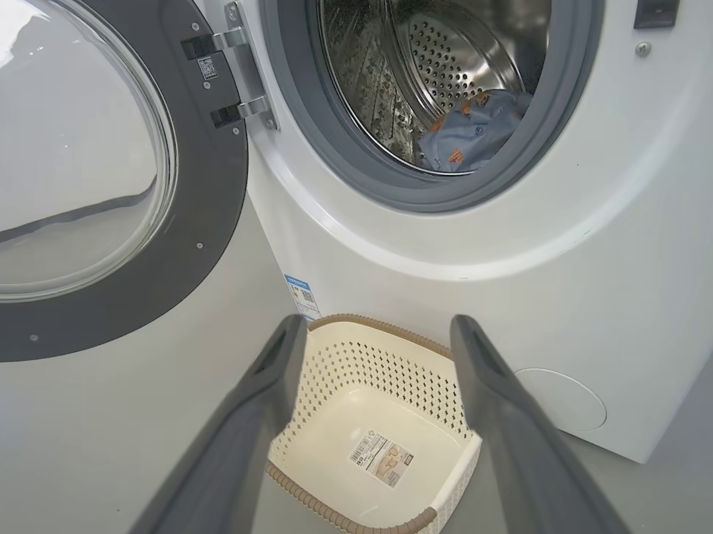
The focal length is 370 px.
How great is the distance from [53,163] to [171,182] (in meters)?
0.104

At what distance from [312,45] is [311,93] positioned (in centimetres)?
5.0

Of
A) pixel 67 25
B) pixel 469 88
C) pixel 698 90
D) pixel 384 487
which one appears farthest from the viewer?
pixel 469 88

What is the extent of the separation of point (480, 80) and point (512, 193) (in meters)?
0.361

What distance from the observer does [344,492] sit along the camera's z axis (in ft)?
1.485

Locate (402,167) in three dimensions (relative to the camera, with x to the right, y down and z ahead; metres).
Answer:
(0.055, -0.118, 0.437)

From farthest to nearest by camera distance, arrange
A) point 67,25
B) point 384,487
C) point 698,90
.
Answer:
1. point 384,487
2. point 67,25
3. point 698,90

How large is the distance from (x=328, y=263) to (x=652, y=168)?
39.6 centimetres

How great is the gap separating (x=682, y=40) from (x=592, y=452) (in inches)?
16.74

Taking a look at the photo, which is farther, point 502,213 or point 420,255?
point 420,255

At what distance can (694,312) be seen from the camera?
10.07 inches

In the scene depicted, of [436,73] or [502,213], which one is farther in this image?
[436,73]

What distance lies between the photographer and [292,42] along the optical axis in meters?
0.383

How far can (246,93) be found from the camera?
16.50 inches

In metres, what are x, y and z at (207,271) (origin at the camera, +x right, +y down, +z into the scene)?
(-0.194, 0.006, 0.478)

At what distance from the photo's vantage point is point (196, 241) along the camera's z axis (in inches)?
17.77

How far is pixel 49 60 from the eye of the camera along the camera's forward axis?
31.1 cm

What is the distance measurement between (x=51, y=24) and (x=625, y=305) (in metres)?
0.534

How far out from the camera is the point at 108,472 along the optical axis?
55.7 centimetres

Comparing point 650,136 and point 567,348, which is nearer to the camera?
point 650,136

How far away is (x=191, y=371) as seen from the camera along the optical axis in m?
0.691

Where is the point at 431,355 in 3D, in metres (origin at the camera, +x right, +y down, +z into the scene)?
(0.093, 0.112, 0.454)

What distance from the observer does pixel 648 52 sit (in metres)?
0.204
